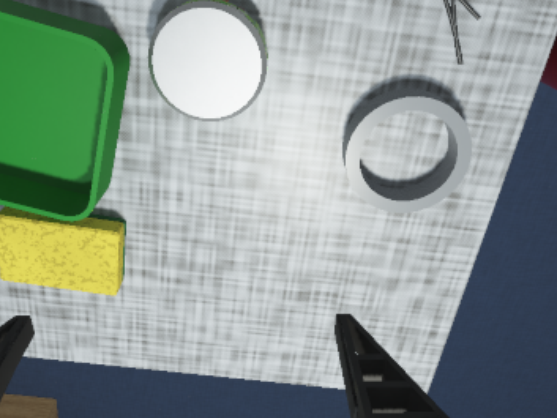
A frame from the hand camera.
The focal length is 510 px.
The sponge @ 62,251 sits 17.1 inches from the camera.
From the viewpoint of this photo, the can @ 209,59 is 13.8 inches away.
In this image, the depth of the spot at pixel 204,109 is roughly 14.5 inches.
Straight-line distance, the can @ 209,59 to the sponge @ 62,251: 8.5 inches.
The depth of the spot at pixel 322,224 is 17.8 inches.
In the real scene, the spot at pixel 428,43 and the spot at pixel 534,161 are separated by 48.4 inches, point to point.
